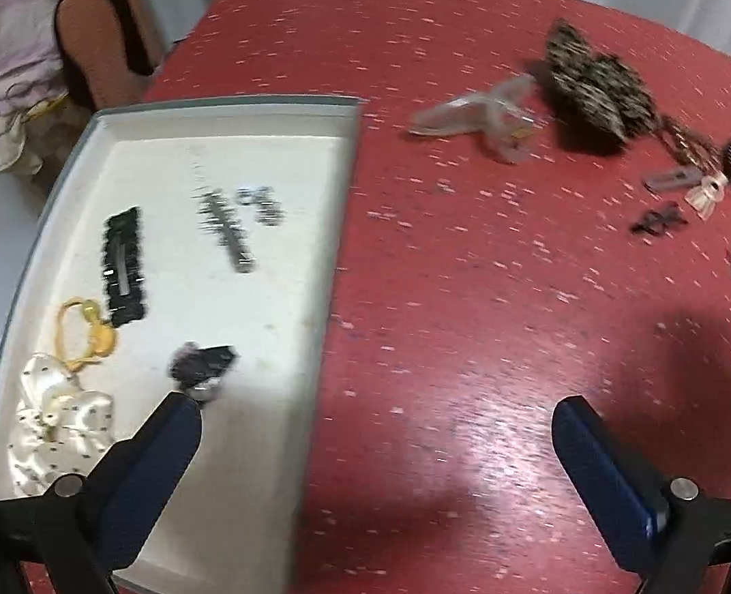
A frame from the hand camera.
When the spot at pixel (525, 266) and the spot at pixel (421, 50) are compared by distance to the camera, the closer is the spot at pixel (525, 266).
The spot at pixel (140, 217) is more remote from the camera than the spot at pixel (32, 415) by 7 cm.
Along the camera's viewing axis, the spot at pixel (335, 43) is 31 cm out.
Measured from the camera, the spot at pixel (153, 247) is 24 cm away.
